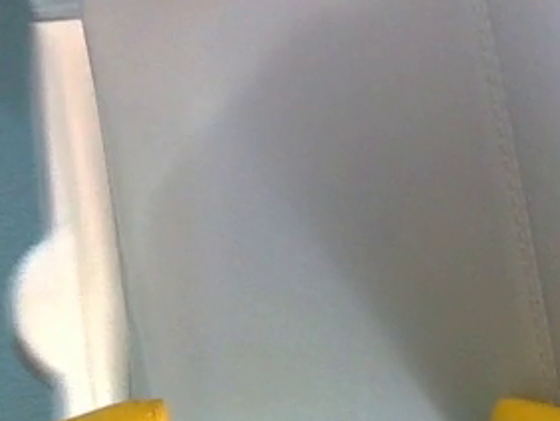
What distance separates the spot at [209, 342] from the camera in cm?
10.6

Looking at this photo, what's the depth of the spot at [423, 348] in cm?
9.6

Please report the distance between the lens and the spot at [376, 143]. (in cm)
9.4

